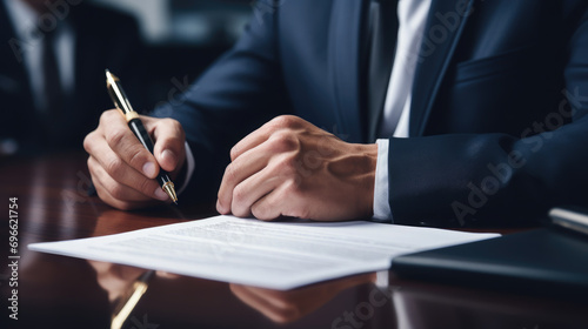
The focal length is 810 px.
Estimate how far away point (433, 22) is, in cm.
85.4
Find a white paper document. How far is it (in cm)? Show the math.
Pixel: (261, 248)
Edge pixels: (32, 248), (494, 234)
Size in the image = √((494 - 32)² + (248 - 234)²) = 462 px
Real size ≈ 31.9 cm
Distance from the camera = focal length × real size / size in the image = 810 × 31.9 / 462 = 55.9 cm
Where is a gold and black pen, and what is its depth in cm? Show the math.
Pixel: (137, 128)
Edge pixels: (106, 71), (176, 203)
Size in the image = √((176 - 106)² + (203 - 71)²) = 149 px
Real size ≈ 14.5 cm
Distance from the camera = focal length × real size / size in the image = 810 × 14.5 / 149 = 78.8 cm
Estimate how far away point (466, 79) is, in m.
0.843
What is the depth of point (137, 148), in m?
0.733
